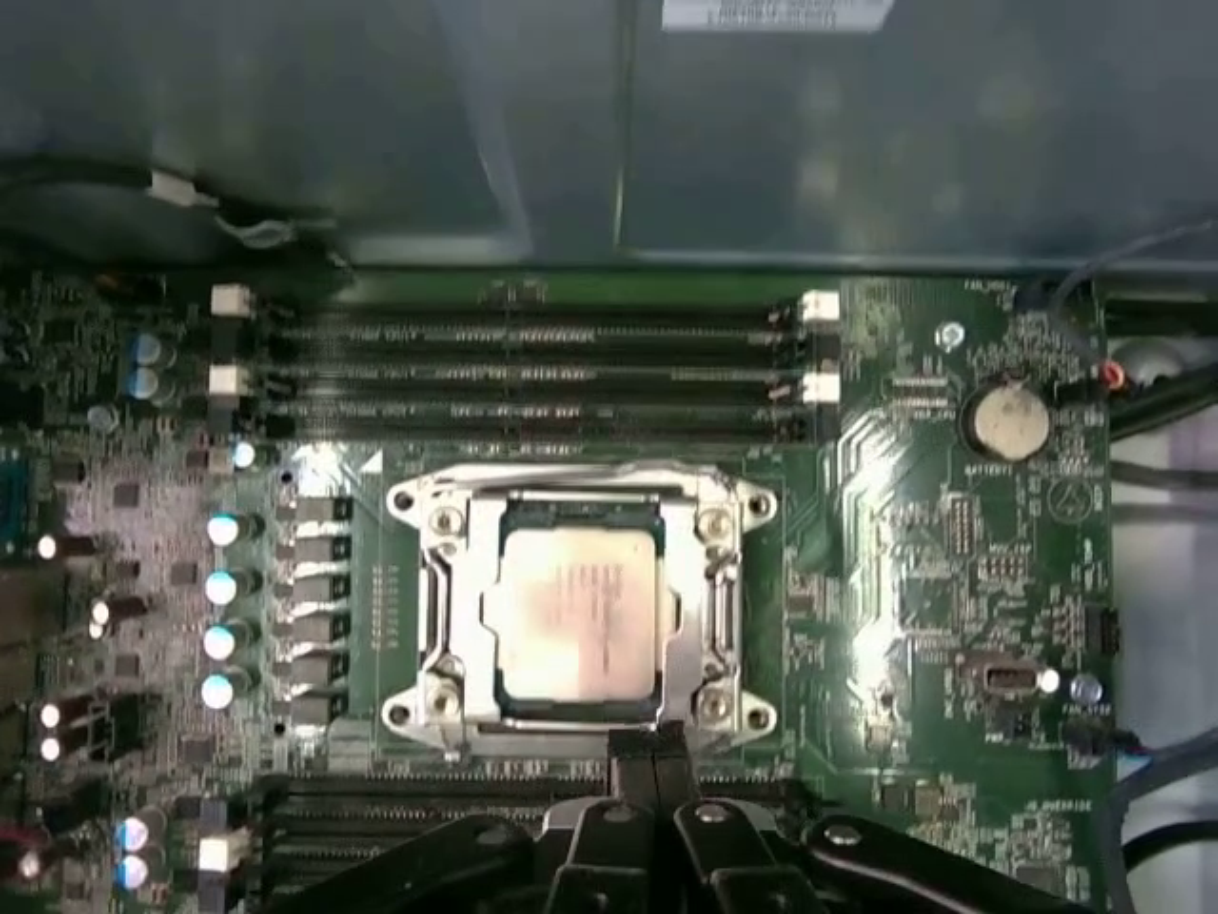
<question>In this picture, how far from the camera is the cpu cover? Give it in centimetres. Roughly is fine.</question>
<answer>The cpu cover sits about 19 centimeters away.</answer>
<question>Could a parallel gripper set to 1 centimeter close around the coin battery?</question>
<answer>No</answer>
